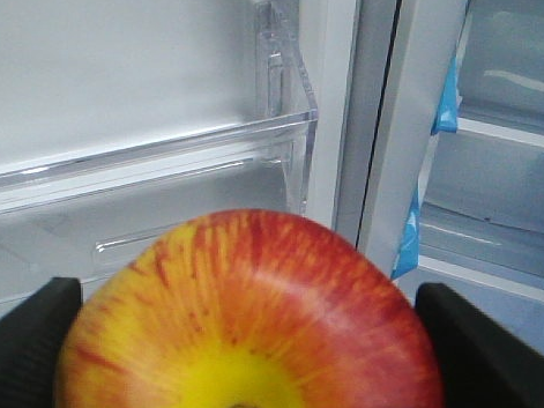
### Out of the surface at (157,357) and the surface at (141,141), which is closer in? Format: JSON
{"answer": "surface at (157,357)"}

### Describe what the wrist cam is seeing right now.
A red and yellow apple fills the lower part of the view, with dark gripper fingers on either side of it. Behind it is what looks like an open fridge, with clear plastic bins on the door and shelves inside on the right.

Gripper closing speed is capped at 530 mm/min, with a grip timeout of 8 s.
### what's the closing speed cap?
530 mm/min

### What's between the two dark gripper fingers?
A red and yellow apple is between them.

### What's the depth of the surface at (519,317) in this frame? Give it in m. Format: JSON
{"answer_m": 1.189}

### How far into the scene is the apple at pixel (246,349), counting from the camera? Give it in m. Format: JSON
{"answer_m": 0.090}

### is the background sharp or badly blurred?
Fairly sharp, slightly soft

